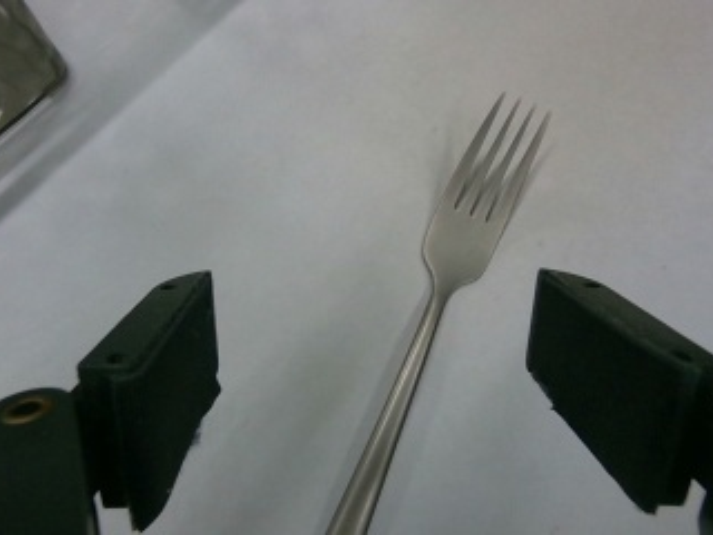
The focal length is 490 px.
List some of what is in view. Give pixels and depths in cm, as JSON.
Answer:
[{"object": "silver fork", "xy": [471, 221], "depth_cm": 17.1}]

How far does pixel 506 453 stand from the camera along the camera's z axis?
5.95 inches

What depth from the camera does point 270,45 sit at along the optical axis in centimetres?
18.6

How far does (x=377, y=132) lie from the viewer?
0.179 metres

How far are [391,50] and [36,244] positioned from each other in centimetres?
14.7

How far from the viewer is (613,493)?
5.92 inches

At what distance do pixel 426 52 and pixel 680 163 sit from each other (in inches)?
4.10

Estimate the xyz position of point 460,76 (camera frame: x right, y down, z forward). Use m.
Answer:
(0.040, -0.074, 0.189)

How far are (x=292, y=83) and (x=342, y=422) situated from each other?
0.406 ft

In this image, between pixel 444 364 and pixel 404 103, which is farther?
pixel 404 103

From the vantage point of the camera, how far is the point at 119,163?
16.8 centimetres

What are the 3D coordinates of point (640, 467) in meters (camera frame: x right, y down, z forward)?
(0.043, 0.030, 0.075)

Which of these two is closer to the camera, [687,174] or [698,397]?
[698,397]

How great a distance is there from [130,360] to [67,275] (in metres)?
0.112

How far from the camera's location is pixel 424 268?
16.6cm

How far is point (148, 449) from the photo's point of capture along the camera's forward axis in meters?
0.066

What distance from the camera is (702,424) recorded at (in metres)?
0.068

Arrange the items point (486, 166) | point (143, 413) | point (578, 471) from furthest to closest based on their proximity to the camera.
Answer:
1. point (486, 166)
2. point (578, 471)
3. point (143, 413)
